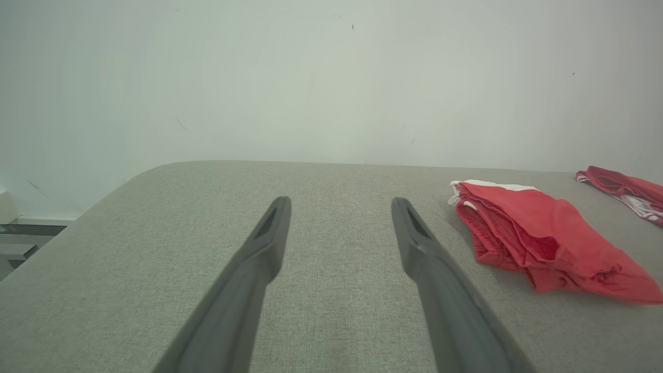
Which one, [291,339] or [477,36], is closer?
[291,339]

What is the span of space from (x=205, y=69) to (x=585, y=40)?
2.980ft

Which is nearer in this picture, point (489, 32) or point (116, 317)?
point (116, 317)

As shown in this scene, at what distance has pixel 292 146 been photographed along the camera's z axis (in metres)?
0.654

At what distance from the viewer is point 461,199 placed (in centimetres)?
30.7

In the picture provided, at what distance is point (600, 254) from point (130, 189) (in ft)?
1.987

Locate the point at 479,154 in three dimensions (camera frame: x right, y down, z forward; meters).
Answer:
(0.414, -0.121, 0.692)

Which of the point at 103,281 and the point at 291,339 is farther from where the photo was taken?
the point at 103,281

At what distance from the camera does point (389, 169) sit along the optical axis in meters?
0.469

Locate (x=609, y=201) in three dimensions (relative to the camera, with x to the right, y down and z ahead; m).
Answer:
(0.484, 0.007, 0.408)

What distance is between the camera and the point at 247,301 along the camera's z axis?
0.222 feet

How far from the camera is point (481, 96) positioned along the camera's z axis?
61.8 cm

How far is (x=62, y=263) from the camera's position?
0.251 meters

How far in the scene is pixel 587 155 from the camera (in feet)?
2.335

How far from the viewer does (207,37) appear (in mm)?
527

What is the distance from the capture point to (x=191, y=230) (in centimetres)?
29.5

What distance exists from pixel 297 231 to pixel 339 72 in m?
0.437

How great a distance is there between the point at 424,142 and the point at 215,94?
537 millimetres

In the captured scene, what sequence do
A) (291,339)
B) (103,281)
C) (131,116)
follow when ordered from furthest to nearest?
(131,116) → (103,281) → (291,339)

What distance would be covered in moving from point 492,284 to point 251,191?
1.054ft

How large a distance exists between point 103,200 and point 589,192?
0.821 metres

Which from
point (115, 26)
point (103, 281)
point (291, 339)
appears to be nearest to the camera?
point (291, 339)

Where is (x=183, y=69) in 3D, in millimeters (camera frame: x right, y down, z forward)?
(-334, -290, 553)
